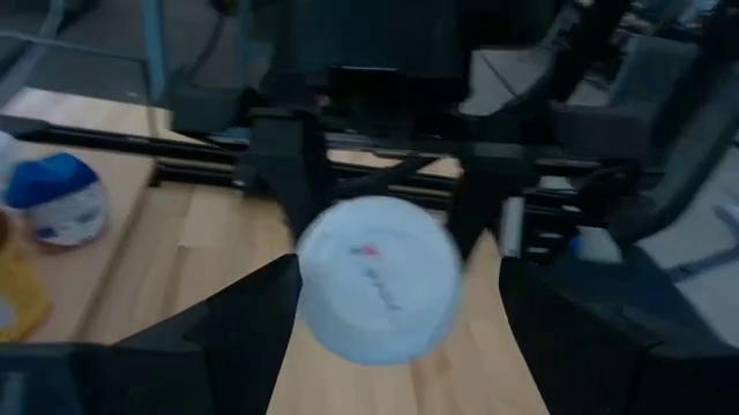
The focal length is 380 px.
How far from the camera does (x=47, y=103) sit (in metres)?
0.581

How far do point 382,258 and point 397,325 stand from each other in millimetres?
20

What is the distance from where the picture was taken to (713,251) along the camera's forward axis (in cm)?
113.4

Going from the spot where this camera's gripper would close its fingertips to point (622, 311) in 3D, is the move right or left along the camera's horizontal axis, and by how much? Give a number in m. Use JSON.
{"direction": "right", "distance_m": 0.038}

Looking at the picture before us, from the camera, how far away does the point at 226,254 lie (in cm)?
46.7

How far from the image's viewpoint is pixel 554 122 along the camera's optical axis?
127 millimetres

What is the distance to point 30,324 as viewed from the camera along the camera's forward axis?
0.301 meters

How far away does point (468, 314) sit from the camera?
0.501m

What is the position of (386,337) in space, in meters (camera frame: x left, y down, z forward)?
(-0.004, 0.036, 0.106)

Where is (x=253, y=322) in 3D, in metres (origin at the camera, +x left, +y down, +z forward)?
(0.023, 0.022, 0.073)

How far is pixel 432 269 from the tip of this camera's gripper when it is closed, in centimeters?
0.8

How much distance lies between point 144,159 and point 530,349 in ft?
1.727

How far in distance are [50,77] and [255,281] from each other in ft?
8.690

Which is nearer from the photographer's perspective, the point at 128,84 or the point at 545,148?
the point at 545,148

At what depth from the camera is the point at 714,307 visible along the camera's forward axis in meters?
1.144

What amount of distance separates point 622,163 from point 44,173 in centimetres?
41.1

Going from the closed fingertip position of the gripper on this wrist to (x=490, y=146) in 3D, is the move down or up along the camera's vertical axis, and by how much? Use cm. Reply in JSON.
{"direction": "up", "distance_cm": 4.4}

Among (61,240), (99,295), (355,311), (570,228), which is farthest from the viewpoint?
(570,228)

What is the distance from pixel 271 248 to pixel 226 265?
61mm

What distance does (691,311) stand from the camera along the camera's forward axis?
43.00 inches

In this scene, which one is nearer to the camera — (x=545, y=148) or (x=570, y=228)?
(x=545, y=148)

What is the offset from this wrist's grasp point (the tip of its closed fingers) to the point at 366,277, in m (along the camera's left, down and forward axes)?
(0.012, 0.000, 0.001)

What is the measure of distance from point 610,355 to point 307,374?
369mm

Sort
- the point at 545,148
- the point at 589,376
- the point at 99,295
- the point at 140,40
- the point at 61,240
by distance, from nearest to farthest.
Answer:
the point at 589,376
the point at 545,148
the point at 61,240
the point at 99,295
the point at 140,40

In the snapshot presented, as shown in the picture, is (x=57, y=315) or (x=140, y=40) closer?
(x=57, y=315)

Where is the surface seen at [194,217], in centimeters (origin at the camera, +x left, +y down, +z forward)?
(23.6, 0.8, 49.6)

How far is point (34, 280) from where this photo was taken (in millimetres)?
294
